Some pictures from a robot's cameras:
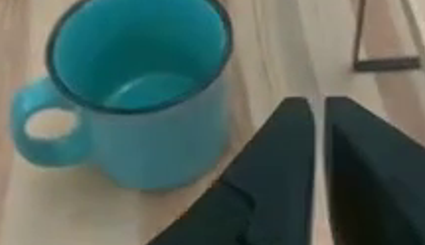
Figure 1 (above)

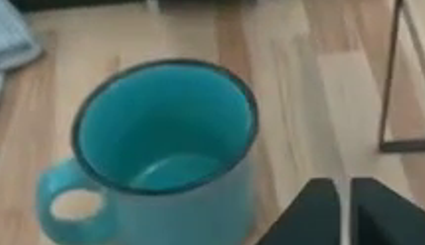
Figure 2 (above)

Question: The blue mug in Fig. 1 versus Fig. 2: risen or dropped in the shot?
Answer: risen

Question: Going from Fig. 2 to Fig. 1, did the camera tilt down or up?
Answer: down

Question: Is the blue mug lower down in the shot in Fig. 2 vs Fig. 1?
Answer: yes

